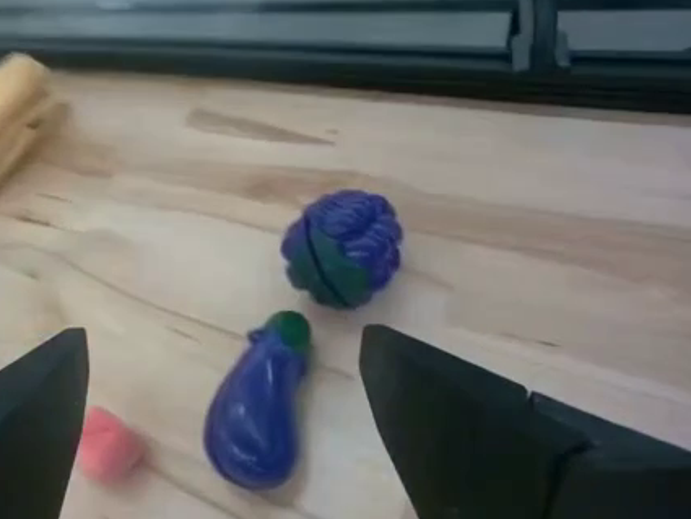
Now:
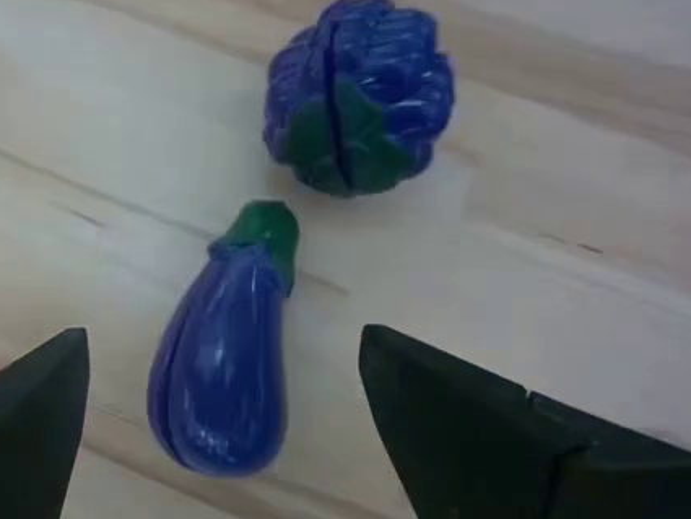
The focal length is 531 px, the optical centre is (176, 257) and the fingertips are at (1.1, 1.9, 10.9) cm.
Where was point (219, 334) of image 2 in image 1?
[247, 388]
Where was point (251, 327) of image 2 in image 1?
[268, 386]
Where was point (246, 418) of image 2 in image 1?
[268, 444]
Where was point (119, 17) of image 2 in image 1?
[211, 219]
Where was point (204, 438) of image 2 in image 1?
[238, 455]
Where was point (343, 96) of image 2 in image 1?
[317, 240]
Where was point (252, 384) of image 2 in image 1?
[272, 422]
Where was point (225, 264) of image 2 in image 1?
[253, 348]
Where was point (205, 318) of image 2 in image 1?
[237, 382]
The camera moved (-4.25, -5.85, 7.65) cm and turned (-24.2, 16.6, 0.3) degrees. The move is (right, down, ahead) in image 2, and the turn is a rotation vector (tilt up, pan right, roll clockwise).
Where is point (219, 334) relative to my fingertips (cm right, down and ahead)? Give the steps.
Match in image 1: (247, 388)
Lens distortion: small
Without the rotation = (247, 388) rotated by (24.2, -16.6, -0.3) degrees = (90, 159)
Parallax in y = 159 - 334 = -175 px
Pixels from centre = 159 - 257 = -98 px
Depth = (focal length · move down - pixels from centre · move ahead) / parallax = (531 · (-5.85) - (-98) · 7.65) / (-175) = (-3106.35 - (-749.7)) / (-175) = -2356.65 / (-175) = 13.5 cm
Right of the camera = (x - centre x) · depth / focal length = (219 - 176) · 13.5 / 531 = 1.1 cm
Down from the camera = (y - centre y) · depth / focal length = (334 - 257) · 13.5 / 531 = 2.0 cm
Offset = (right, down, depth) - fingertips = (1.1, 2.0, 13.5) - (1.1, 1.9, 10.9) = (0.0, 0.1, 2.6) cm
Between the fingers? no
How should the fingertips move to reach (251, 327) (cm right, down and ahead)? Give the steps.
Match in image 1: (268, 386)
Lens distortion: small
Without the rotation = (268, 386) rotated by (24.2, -16.6, -0.3) degrees = (111, 156)
Parallax in y = 156 - 327 = -171 px
Pixels from centre = 156 - 257 = -101 px
Depth = (focal length · move down - pixels from centre · move ahead) / parallax = (531 · (-5.85) - (-101) · 7.65) / (-171) = (-3106.35 - (-772.65)) / (-171) = -2333.7 / (-171) = 13.6 cm
Right of the camera = (x - centre x) · depth / focal length = (251 - 176) · 13.6 / 531 = 1.9 cm
Down from the camera = (y - centre y) · depth / focal length = (327 - 257) · 13.6 / 531 = 1.8 cm
Offset = (right, down, depth) - fingertips = (1.9, 1.8, 13.6) - (1.1, 1.9, 10.9) = (0.8, -0.1, 2.7) cm
Between the fingers? no
